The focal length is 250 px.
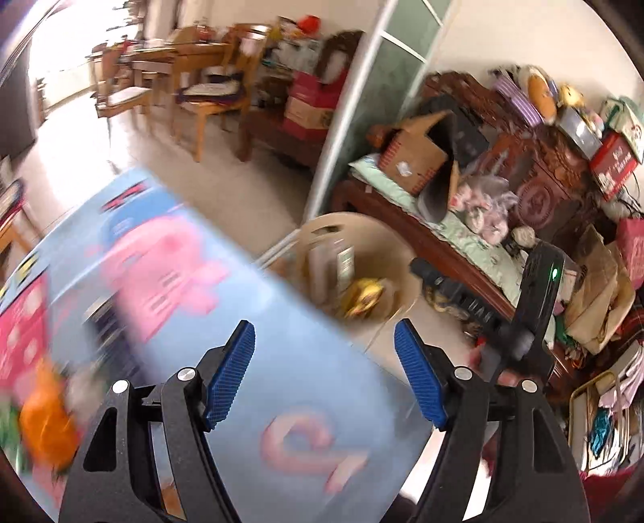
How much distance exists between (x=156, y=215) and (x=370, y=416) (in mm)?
376

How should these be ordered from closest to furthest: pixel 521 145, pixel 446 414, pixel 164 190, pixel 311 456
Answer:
pixel 446 414 → pixel 311 456 → pixel 164 190 → pixel 521 145

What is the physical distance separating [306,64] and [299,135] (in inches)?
33.35

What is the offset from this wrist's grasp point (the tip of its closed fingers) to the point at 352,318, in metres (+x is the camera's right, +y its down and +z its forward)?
(0.042, 0.043, 0.224)

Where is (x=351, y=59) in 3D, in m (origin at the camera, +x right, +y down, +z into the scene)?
(0.192, -1.432, 1.284)

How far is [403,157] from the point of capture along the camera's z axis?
3.168 ft

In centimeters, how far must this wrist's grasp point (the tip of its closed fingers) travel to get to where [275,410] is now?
14.2

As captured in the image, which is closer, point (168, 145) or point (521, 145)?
point (521, 145)

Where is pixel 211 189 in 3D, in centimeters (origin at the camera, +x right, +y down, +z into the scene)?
(-67.6, -45.3, 134.4)

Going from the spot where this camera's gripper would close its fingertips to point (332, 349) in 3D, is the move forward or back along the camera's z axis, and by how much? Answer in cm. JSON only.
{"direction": "forward", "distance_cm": 13.1}

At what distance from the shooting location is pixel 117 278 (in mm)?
224

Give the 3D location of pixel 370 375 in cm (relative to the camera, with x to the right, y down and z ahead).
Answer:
(5.2, 12.5, 25.6)

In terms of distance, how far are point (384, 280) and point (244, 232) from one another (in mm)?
946

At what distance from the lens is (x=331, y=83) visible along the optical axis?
93.6 cm

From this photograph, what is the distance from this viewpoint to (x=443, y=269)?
1021 millimetres

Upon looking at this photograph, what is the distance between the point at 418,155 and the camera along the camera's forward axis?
91.6cm

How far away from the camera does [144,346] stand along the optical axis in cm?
19.8

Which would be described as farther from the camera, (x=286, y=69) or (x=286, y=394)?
(x=286, y=69)

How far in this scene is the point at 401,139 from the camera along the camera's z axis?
0.913 metres

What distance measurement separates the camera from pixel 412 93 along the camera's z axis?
115.9 cm

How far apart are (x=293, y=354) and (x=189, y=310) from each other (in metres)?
0.122

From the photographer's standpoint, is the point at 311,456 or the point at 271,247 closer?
the point at 311,456

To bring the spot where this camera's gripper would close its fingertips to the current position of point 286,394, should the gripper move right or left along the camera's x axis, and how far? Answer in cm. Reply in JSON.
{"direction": "left", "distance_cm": 3.7}

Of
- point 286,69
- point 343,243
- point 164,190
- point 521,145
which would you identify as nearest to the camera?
point 164,190

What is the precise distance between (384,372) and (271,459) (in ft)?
0.520

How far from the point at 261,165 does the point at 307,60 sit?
90.0 cm

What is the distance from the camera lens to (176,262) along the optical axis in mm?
263
